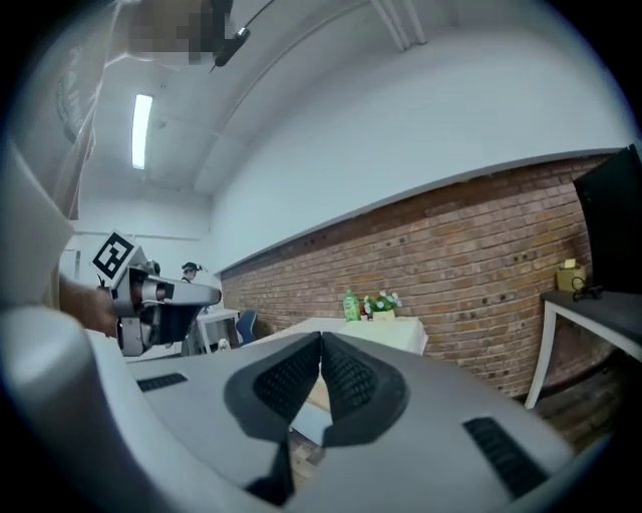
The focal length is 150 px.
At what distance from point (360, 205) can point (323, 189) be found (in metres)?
0.32

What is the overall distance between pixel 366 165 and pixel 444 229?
0.58 m

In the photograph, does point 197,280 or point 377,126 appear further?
point 197,280

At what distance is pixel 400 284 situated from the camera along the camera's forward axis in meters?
0.82

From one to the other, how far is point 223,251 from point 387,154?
241.5 cm

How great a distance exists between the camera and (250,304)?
182.8 centimetres

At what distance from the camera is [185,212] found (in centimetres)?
232.3

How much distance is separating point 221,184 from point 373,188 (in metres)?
2.91

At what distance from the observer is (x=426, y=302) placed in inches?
28.61

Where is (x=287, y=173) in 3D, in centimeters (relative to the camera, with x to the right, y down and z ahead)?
(-31.5, -74.8, 123.3)

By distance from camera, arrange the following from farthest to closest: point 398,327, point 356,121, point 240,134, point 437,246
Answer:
point 240,134 > point 356,121 > point 437,246 > point 398,327

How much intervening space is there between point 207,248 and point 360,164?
3.11 meters

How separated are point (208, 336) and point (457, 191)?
372.8 cm

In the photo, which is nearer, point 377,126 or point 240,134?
point 377,126

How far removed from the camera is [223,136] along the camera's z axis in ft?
5.09

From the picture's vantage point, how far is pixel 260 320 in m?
1.68

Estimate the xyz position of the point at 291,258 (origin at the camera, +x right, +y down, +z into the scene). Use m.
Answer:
(-0.287, 0.007, 1.368)

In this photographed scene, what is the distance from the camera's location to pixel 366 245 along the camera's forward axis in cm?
95.3

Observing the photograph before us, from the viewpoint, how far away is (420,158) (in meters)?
0.63

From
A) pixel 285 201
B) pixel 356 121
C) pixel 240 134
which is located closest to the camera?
pixel 356 121

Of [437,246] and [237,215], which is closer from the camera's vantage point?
[437,246]

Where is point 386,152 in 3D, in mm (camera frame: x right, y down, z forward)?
(372, -609, 738)

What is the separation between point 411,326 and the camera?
53.8 cm
